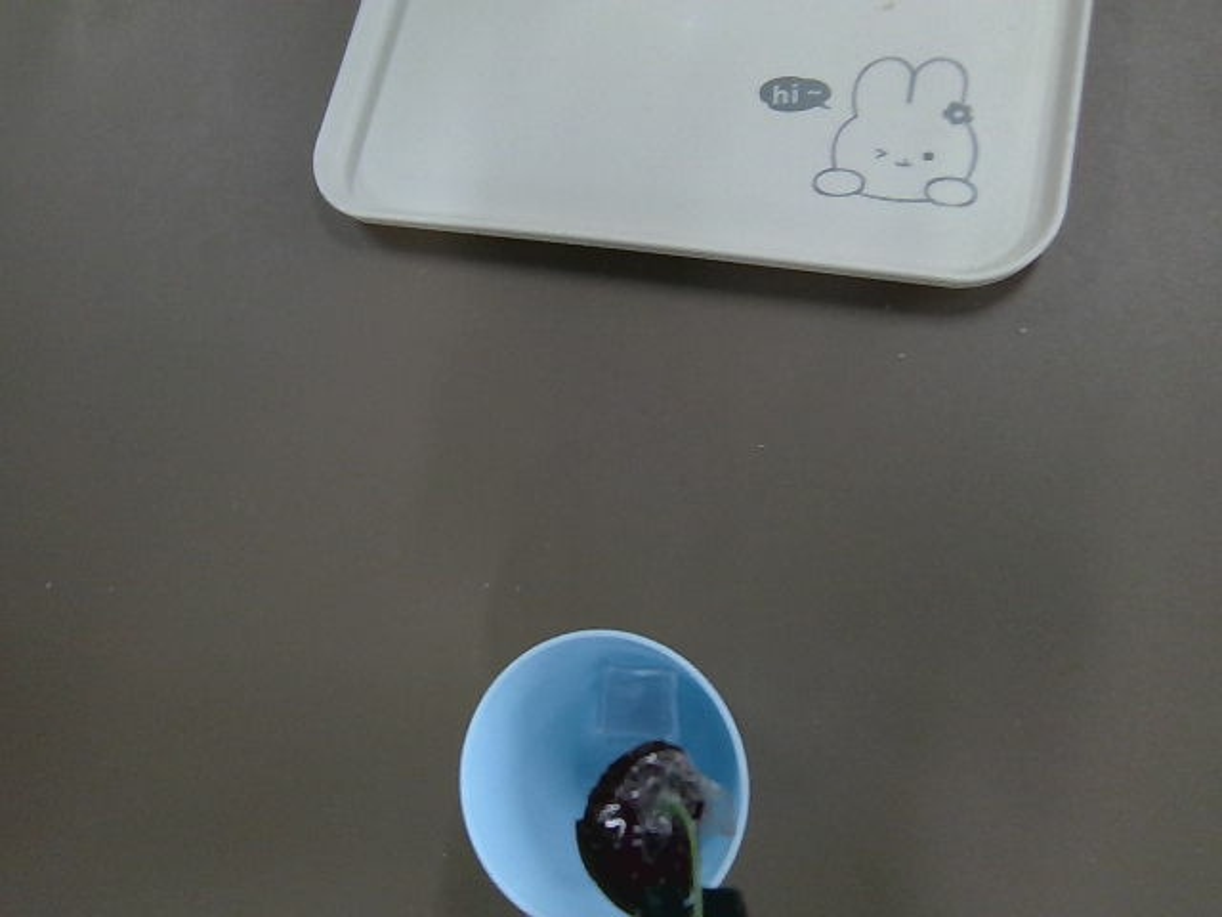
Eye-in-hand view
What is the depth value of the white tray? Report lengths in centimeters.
34.1
